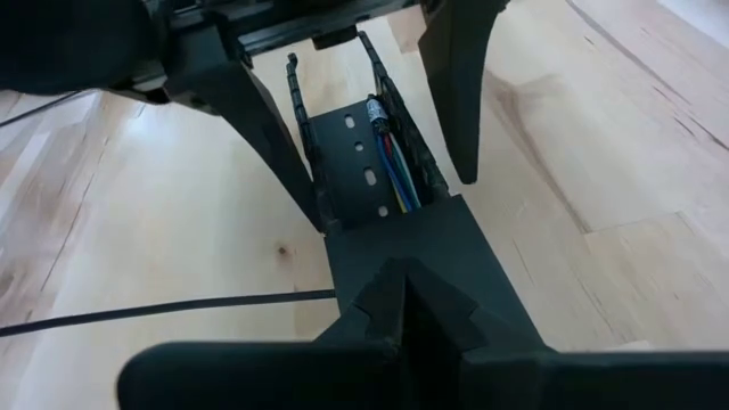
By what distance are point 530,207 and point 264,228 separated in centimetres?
14.6

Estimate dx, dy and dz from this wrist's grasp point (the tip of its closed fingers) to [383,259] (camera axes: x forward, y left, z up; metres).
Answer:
(0.019, 0.005, 0.000)

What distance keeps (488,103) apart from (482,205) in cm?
7.8

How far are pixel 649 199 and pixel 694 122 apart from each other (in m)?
0.055

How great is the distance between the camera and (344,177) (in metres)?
0.152

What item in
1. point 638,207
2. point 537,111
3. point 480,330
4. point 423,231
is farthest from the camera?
point 537,111

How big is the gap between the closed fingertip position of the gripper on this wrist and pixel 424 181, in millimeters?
49

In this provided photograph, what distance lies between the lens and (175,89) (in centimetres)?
13.0

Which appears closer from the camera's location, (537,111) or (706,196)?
(706,196)

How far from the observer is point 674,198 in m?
0.165

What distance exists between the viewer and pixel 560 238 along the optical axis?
0.553ft

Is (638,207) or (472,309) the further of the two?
(638,207)

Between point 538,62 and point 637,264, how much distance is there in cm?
14.6

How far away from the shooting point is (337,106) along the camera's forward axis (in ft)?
0.866

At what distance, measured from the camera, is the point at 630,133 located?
0.191 m

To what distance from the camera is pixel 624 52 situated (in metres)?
0.224

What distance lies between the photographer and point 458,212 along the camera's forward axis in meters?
0.135

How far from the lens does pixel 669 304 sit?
0.142 m

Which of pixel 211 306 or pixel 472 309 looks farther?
pixel 211 306

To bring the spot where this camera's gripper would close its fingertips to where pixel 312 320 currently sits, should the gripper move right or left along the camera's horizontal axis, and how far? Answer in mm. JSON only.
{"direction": "left", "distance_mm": 36}

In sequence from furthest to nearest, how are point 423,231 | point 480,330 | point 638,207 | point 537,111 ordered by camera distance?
point 537,111 > point 638,207 > point 423,231 > point 480,330

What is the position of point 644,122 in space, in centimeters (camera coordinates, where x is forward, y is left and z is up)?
(19.2, -14.6, 4.4)

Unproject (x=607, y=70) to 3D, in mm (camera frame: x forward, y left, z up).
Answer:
(220, -145, 82)

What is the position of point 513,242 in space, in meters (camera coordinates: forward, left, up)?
(0.174, -0.069, -0.017)

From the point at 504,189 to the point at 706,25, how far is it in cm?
16.7

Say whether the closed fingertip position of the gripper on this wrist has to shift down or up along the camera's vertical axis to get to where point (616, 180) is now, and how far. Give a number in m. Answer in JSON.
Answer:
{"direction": "up", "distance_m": 0.031}

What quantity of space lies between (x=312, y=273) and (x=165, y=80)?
0.110 meters
